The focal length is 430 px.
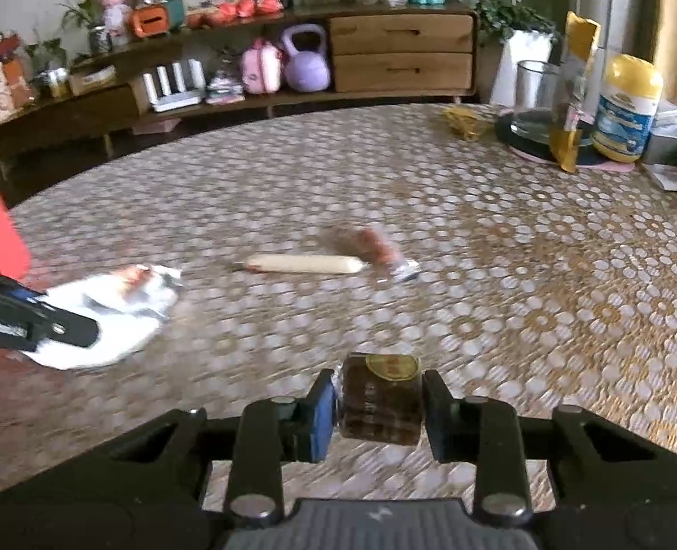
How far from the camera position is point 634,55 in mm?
1125

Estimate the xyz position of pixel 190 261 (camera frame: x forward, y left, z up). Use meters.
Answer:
(0.322, 0.116, 0.011)

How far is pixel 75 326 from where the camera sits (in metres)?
0.233

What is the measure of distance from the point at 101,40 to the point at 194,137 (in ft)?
5.193

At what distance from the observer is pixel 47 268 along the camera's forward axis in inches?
13.58

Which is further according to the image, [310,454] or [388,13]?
[388,13]

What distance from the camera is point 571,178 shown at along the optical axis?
1.179 feet

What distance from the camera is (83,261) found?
34.4 centimetres

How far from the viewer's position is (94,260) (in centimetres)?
34.3

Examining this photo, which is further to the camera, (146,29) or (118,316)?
(146,29)

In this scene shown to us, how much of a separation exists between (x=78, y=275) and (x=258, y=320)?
19.4 cm

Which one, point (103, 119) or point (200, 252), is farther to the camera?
point (103, 119)

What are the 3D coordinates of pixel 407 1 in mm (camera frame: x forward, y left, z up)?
(1323, -230, 1002)

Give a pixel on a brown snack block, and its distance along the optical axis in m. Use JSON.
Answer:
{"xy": [379, 402], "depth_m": 0.124}

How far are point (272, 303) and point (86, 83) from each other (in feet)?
6.195

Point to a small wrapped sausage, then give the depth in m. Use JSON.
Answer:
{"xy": [383, 248], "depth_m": 0.288}

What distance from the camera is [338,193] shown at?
1.215 feet

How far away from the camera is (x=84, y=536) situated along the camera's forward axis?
0.045 metres

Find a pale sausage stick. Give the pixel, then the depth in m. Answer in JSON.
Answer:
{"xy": [303, 264], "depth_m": 0.292}

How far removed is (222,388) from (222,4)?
1672 mm
